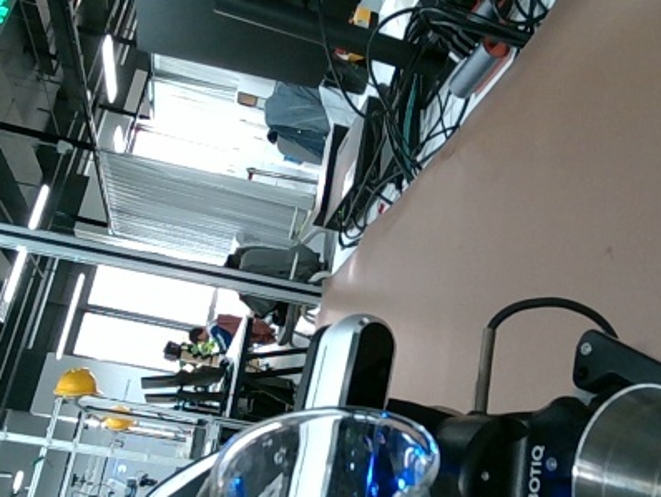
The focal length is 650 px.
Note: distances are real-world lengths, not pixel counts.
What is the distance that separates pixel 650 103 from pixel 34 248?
1.231 metres

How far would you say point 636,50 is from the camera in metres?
0.433

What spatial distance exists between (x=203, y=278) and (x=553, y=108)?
0.982 meters

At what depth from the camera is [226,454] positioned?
15.3 centimetres

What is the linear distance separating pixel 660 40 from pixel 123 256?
115.2 centimetres

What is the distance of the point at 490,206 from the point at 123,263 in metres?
0.936

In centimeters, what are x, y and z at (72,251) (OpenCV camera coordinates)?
(-52.2, 0.8, 134.2)

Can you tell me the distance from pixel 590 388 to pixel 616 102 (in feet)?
0.934

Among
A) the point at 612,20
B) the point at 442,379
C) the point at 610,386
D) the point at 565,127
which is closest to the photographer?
the point at 610,386

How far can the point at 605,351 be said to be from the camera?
0.223m

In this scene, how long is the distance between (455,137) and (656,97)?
385 millimetres

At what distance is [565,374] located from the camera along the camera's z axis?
43.1cm

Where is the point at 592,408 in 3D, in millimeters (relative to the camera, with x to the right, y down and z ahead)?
(98, 59, 231)

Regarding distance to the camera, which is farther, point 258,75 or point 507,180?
point 258,75

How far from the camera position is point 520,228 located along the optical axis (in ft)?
1.809

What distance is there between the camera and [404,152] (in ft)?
3.111

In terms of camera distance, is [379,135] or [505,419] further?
[379,135]

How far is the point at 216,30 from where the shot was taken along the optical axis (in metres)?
1.034

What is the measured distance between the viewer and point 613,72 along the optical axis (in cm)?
45.7

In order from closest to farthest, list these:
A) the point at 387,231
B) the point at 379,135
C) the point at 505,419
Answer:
1. the point at 505,419
2. the point at 387,231
3. the point at 379,135

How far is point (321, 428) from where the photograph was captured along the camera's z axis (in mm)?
164

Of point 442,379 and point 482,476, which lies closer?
point 482,476

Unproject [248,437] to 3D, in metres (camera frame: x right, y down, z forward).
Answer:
(-0.020, 0.047, 0.158)
